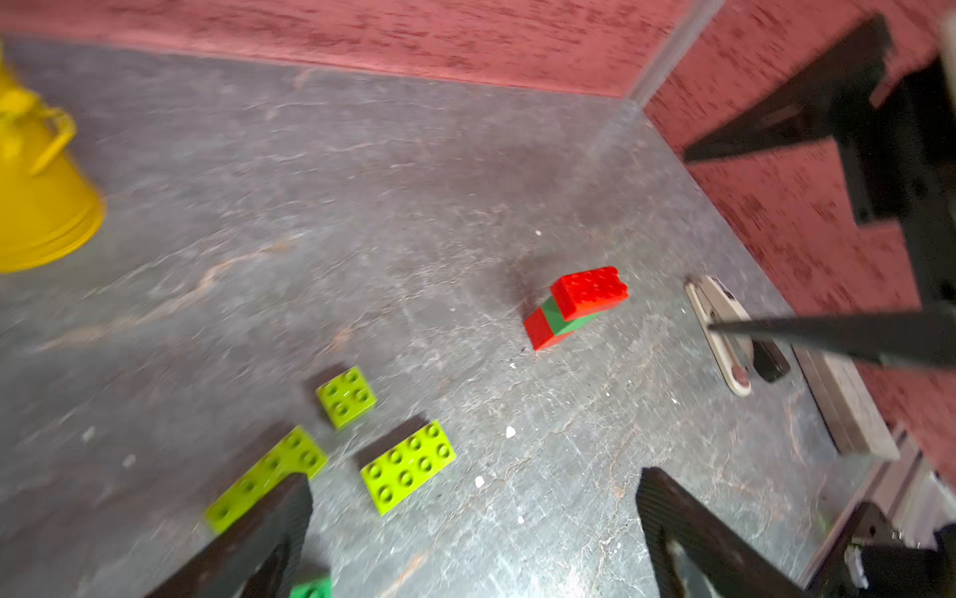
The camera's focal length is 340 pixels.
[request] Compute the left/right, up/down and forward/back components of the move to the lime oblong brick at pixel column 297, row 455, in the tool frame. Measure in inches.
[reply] Left 4.7 inches, down 4.0 inches, forward 3.6 inches
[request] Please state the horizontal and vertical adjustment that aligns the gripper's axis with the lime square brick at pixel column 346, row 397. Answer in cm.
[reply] Left 9.5 centimetres, down 8.8 centimetres
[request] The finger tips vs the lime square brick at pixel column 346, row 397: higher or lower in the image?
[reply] Lower
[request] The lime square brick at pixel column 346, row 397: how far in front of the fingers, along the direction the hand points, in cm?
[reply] Approx. 13.0 centimetres
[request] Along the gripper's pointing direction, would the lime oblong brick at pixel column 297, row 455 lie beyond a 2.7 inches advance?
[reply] Yes
